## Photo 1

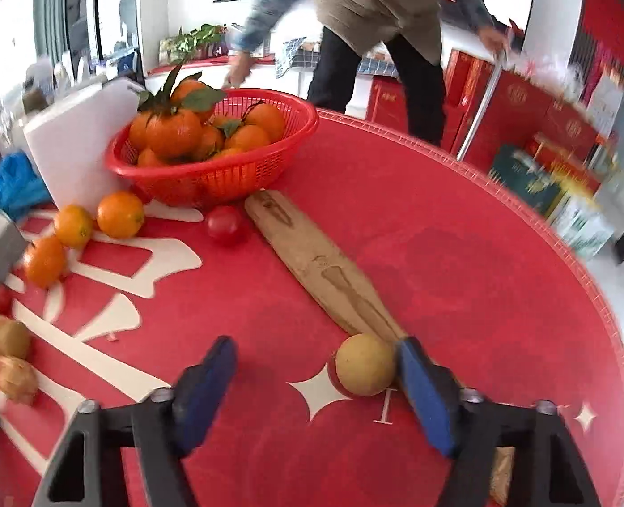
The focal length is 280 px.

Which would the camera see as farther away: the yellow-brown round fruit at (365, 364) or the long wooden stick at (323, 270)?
the long wooden stick
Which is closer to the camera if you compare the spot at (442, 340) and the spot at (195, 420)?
the spot at (195, 420)
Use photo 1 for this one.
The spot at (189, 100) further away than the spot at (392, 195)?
no
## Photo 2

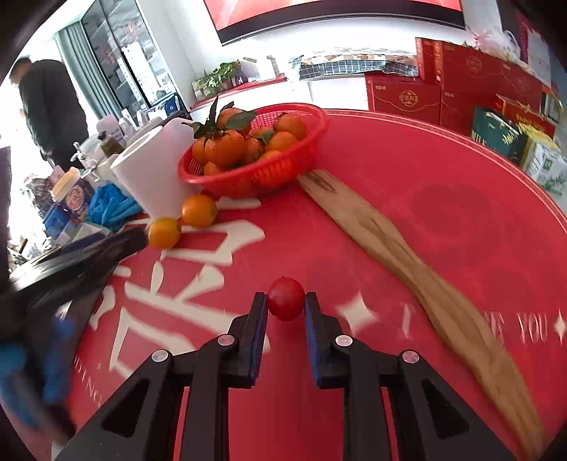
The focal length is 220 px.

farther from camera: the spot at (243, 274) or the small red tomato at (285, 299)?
the spot at (243, 274)
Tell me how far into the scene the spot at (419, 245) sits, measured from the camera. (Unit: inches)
5.5 in
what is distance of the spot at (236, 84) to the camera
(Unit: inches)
58.7 in
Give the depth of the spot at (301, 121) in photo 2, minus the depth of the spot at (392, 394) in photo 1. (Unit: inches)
4.4 in
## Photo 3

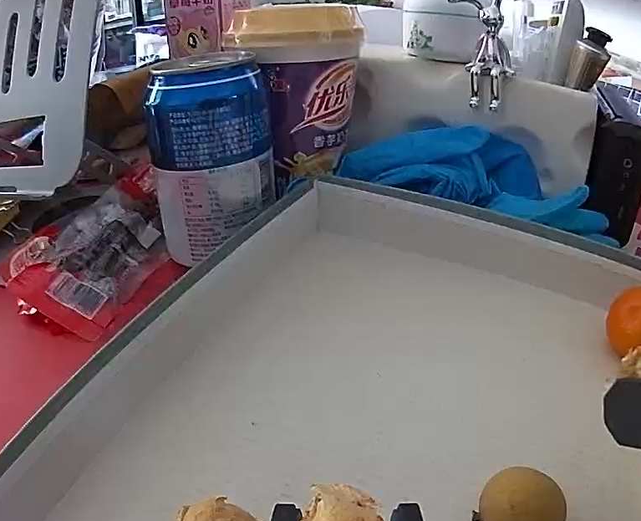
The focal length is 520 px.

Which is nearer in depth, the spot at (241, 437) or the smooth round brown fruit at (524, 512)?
the smooth round brown fruit at (524, 512)
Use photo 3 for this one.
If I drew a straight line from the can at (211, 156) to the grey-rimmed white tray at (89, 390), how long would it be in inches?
4.9 in
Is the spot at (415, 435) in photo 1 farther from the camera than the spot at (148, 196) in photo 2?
no
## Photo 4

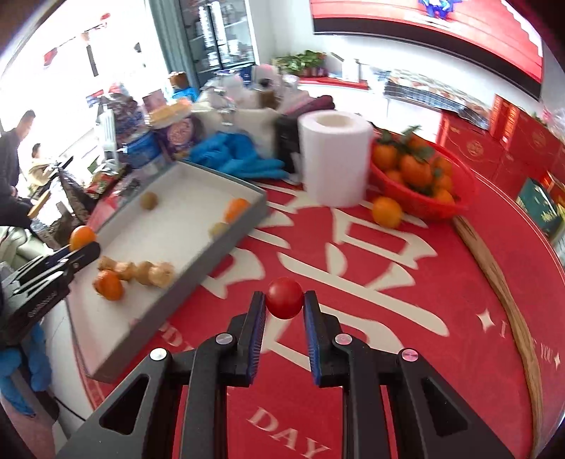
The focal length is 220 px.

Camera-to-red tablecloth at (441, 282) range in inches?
7.1 in
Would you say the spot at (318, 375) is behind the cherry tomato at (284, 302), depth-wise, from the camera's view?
no
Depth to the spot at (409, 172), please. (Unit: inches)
8.2 in
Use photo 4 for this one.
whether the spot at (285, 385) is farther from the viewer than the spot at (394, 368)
yes
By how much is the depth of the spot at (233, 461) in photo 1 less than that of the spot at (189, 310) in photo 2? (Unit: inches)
2.7 in
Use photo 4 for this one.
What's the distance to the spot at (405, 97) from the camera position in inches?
40.5 in
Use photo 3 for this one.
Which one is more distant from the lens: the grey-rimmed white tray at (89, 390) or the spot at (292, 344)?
the spot at (292, 344)
